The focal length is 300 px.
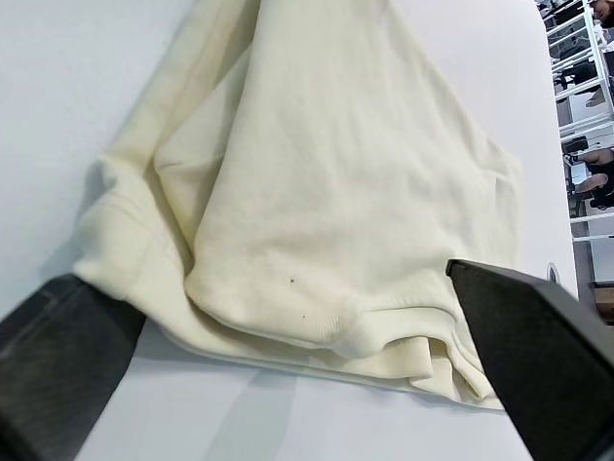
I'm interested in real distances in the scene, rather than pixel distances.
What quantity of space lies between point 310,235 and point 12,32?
0.099 m

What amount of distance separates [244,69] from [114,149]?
0.055 metres

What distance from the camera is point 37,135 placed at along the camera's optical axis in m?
0.074

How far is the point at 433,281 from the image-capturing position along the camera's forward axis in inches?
6.79

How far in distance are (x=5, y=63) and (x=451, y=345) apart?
0.702 ft

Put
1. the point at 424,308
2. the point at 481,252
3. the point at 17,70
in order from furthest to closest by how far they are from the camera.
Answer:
the point at 481,252 > the point at 424,308 > the point at 17,70

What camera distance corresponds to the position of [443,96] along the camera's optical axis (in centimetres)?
22.2

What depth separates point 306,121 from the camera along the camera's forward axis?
12.1 cm

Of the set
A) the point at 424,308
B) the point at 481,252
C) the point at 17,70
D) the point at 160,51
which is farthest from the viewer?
the point at 481,252

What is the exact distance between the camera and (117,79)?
88mm

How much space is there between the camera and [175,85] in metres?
0.098

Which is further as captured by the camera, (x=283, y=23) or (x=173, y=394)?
(x=283, y=23)

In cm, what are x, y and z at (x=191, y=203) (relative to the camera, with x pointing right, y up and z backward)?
(-3.5, 0.8, -9.0)

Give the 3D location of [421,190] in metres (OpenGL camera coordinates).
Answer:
(0.069, 0.024, -0.180)

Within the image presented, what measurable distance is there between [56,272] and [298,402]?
0.283 feet

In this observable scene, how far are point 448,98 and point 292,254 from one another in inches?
7.65

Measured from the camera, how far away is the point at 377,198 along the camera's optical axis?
15.1 centimetres

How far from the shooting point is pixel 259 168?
0.101 meters

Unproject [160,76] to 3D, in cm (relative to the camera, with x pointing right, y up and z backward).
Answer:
(-4.6, 4.8, -9.5)

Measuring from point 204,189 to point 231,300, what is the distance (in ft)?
0.116

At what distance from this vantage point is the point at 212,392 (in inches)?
3.47

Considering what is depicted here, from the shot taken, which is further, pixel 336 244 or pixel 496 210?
pixel 496 210

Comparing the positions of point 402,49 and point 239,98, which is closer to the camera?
point 239,98
